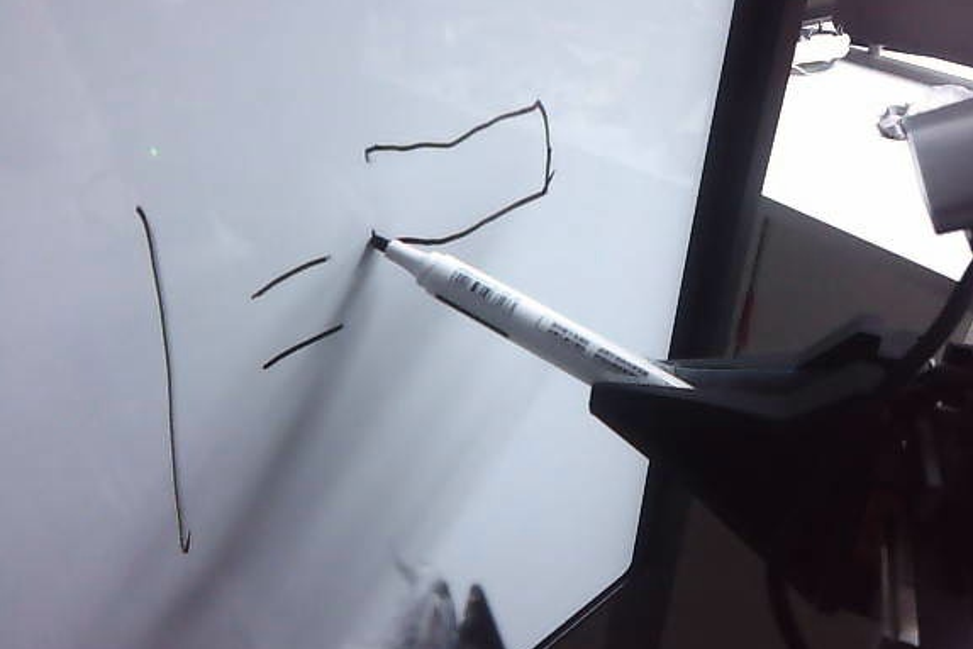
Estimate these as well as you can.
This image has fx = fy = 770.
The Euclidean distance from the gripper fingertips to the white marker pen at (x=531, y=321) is 15 cm.
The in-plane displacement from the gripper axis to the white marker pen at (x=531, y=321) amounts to 1 cm to the right and 4 cm down.
